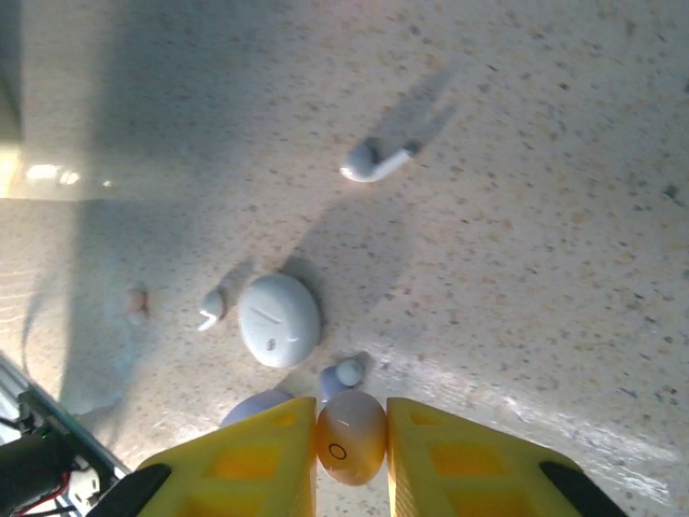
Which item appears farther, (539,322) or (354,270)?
(354,270)

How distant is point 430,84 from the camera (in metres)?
0.171

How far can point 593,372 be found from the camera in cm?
14.9

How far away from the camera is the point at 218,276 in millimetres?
265

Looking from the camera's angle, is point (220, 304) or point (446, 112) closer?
point (446, 112)

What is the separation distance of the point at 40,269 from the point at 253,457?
0.475 m

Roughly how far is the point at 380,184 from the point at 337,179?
0.024 metres

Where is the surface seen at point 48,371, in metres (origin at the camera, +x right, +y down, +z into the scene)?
(-0.325, 0.118, 0.456)

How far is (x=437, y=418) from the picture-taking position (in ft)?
0.257

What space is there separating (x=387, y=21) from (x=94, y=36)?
0.855ft

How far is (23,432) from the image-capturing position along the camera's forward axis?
0.476 m

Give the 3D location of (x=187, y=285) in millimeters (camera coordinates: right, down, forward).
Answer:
(-107, 16, 285)

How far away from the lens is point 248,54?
0.227m

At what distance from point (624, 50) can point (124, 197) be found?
31.9 cm

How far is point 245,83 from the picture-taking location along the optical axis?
0.756 feet

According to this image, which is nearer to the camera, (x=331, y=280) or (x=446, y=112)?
(x=446, y=112)

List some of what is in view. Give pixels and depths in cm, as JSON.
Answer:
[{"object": "white earbud", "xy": [366, 166], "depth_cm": 18.3}, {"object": "pinkish earbud", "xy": [137, 302], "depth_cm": 32.4}, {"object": "table", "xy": [537, 280], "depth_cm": 15.6}, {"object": "white case", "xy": [280, 320], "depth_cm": 20.8}]

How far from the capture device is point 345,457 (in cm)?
8.3
